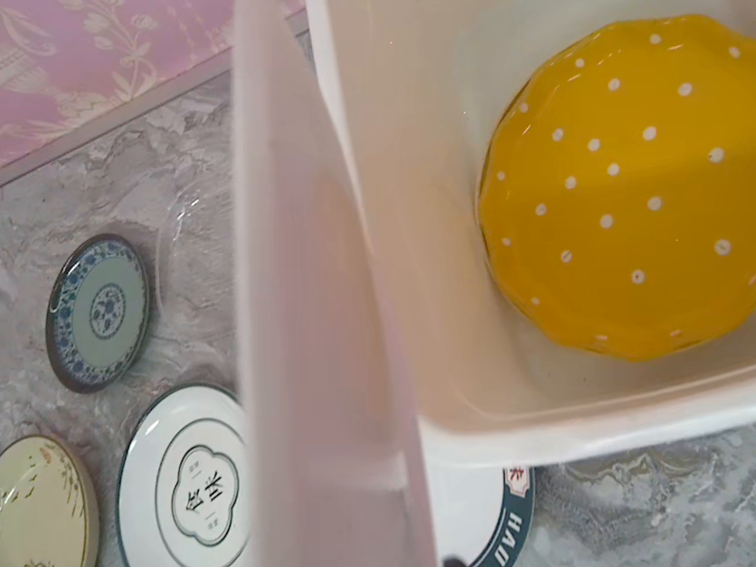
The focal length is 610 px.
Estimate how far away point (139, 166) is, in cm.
65.0
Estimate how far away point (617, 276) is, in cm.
36.7
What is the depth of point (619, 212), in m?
0.38
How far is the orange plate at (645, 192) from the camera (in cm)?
34.0
